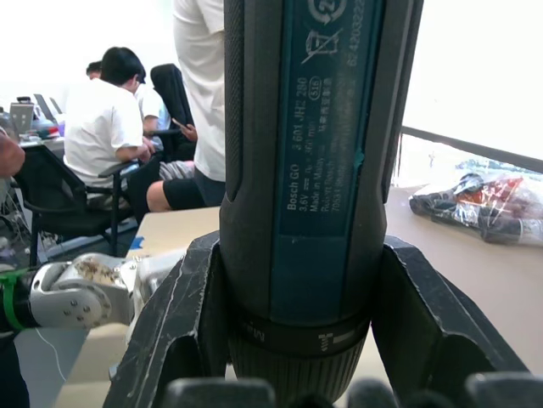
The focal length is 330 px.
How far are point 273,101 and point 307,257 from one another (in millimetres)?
30

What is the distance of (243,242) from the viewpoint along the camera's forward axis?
0.067 m

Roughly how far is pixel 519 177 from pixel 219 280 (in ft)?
2.084

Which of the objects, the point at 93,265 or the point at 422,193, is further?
the point at 422,193

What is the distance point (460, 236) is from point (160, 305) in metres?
0.572

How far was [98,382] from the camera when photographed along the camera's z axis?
32.2cm

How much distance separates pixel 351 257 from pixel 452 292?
0.064 feet

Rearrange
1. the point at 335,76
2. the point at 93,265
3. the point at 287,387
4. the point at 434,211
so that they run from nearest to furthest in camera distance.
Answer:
the point at 335,76 < the point at 287,387 < the point at 93,265 < the point at 434,211

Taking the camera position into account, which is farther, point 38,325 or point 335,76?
point 38,325

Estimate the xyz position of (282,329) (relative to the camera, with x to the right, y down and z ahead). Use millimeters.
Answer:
(2, 27, 72)

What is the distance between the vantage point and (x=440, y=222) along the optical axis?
58.5 cm

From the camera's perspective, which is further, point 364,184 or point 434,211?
point 434,211

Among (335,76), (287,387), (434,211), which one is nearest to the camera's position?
(335,76)

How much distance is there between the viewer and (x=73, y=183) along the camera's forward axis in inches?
54.70

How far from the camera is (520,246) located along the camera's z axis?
496 millimetres

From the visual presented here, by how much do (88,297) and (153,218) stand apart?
421 mm

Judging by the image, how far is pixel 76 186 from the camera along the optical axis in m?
1.398

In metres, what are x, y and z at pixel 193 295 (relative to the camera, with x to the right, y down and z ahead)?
(-0.014, 0.017, 0.062)

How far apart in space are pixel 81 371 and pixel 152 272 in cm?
15.5

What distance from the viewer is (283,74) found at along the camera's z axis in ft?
0.183

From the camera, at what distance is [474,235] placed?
53.6 centimetres

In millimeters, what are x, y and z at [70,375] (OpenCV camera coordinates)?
(-200, 171, 329)

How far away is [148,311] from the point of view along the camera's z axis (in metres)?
0.062
